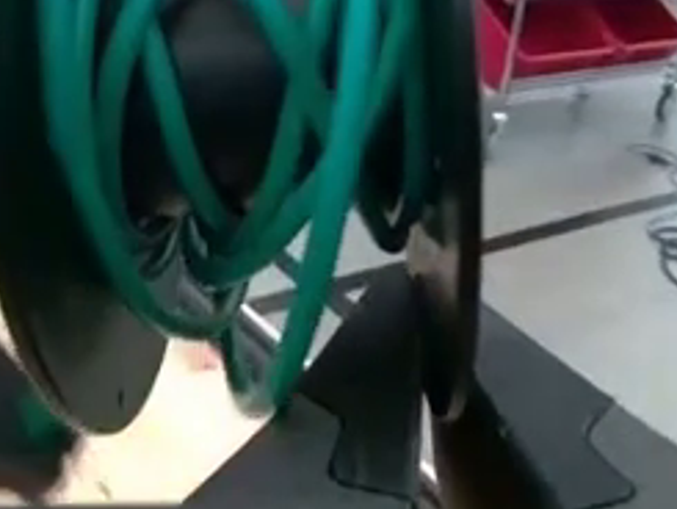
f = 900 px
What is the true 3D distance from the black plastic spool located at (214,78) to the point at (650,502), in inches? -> Approximately 2.5 in.
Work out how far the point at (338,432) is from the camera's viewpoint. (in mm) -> The camera is 68 mm from the point at (338,432).
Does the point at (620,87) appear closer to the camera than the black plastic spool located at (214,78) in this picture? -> No
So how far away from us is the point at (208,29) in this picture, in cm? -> Roughly 10.0 cm.
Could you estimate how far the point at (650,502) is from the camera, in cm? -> Approximately 6.0 cm.
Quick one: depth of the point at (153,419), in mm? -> It's 470 mm away.
